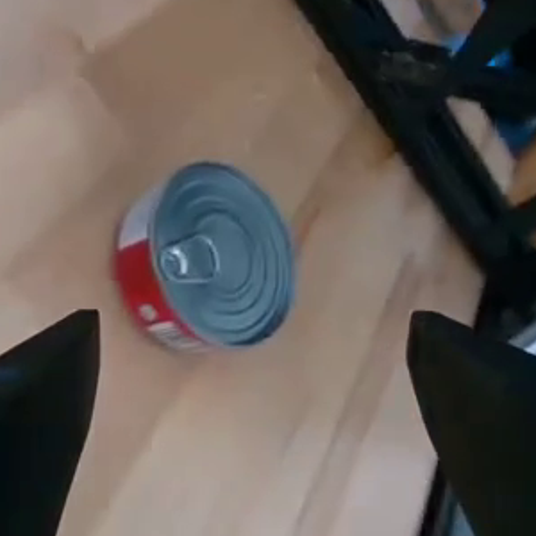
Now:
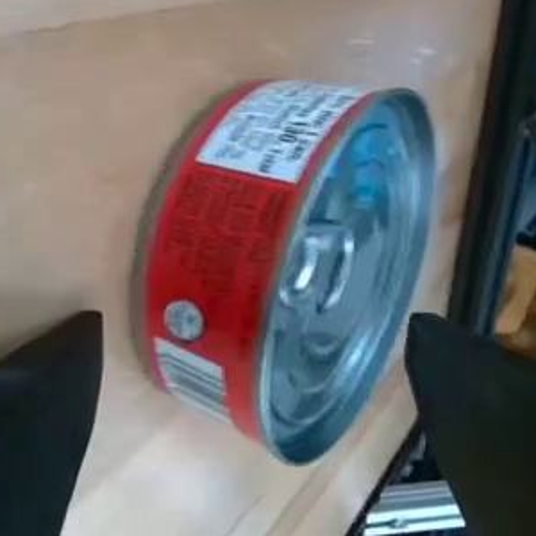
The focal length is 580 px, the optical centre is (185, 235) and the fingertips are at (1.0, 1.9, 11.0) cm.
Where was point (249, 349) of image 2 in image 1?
[172, 314]
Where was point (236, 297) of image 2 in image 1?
[147, 298]
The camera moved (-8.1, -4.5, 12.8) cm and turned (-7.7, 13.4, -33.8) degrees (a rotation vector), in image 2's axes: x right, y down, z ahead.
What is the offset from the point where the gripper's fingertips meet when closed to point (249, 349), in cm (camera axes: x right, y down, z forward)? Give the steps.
Same point in image 1: (172, 314)
Lens distortion: small
Corrected for the turn = (172, 314) rotated by (7.7, -13.4, 33.8) degrees = (20, 180)
Disparity in x = 20 - 249 = -229 px
Pixels from centre = 20 - 185 = -165 px
Depth = (focal length * move right - pixels from centre * move ahead) / disparity = (580 * (-8.1) - (-165) * 12.8) / (-229) = (-4698 - (-2112)) / (-229) = -2586 / (-229) = 11.3 cm
Right of the camera = (x - centre x) * depth / focal length = (249 - 185) * 11.3 / 580 = 1.2 cm
Down from the camera = (y - centre y) * depth / focal length = (349 - 235) * 11.3 / 580 = 2.2 cm
From the fingertips = (right, down, depth) - fingertips = (1.2, 2.2, 11.3) - (1.0, 1.9, 11.0) = (0.2, 0.3, 0.3) cm
Between the fingers? yes
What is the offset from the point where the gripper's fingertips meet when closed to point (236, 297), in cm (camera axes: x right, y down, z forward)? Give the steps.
Same point in image 1: (147, 298)
Lens distortion: small
Corrected for the turn = (147, 298) rotated by (7.7, -13.4, 33.8) degrees = (7, 152)
Disparity in x = 7 - 236 = -229 px
Pixels from centre = 7 - 185 = -178 px
Depth = (focal length * move right - pixels from centre * move ahead) / disparity = (580 * (-8.1) - (-178) * 12.8) / (-229) = (-4698 - (-2278.4)) / (-229) = -2419.6 / (-229) = 10.6 cm
Right of the camera = (x - centre x) * depth / focal length = (236 - 185) * 10.6 / 580 = 0.9 cm
Down from the camera = (y - centre y) * depth / focal length = (297 - 235) * 10.6 / 580 = 1.1 cm
From the fingertips = (right, down, depth) - fingertips = (0.9, 1.1, 10.6) - (1.0, 1.9, 11.0) = (-0.1, -0.8, -0.4) cm
Between the fingers? yes
